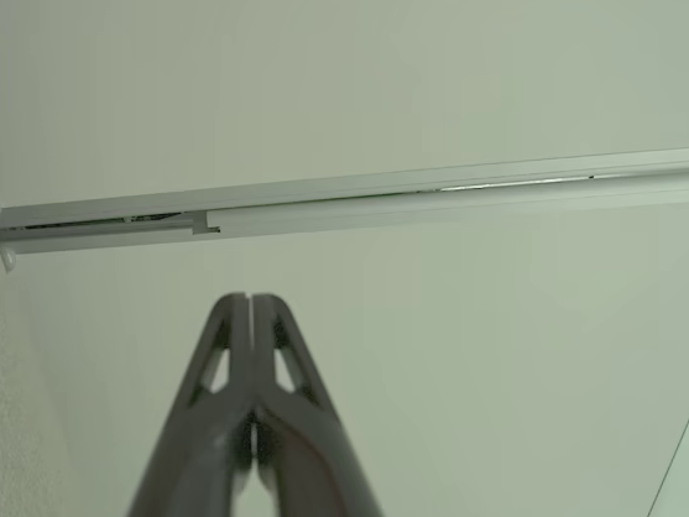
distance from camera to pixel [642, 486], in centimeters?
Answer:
115.2 centimeters
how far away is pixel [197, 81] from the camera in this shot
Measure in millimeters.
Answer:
659 millimeters
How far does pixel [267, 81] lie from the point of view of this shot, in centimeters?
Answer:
67.5 centimeters
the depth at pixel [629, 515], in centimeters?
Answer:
119.0 centimeters
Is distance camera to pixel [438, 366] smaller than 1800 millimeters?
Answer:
yes
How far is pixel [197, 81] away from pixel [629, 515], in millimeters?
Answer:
1107 millimeters
